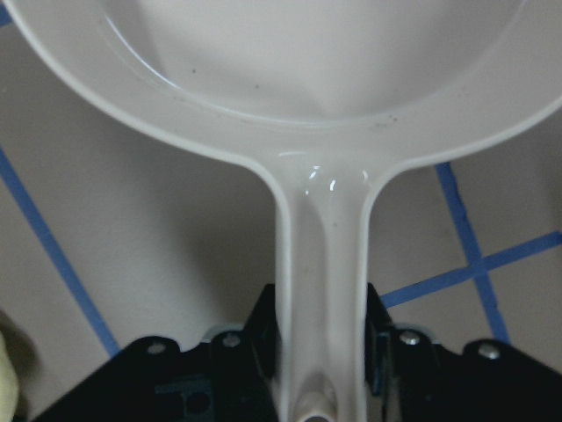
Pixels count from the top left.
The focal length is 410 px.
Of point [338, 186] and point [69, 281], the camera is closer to point [338, 186].
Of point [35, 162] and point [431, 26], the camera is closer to point [431, 26].
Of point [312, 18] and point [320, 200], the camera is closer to point [320, 200].
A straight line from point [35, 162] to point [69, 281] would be 0.076 metres long.
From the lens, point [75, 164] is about 0.240 metres away.
